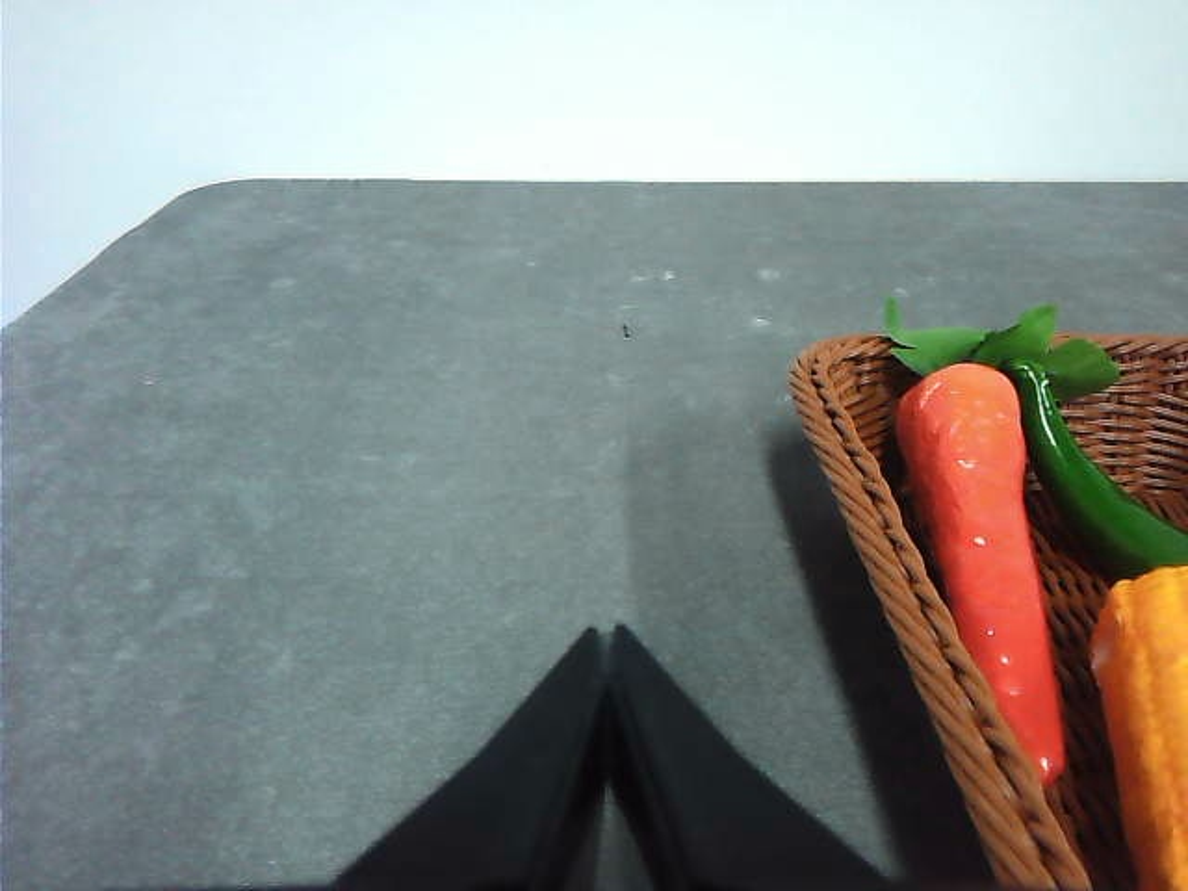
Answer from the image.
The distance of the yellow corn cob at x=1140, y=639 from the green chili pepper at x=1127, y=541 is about 7.4 centimeters.
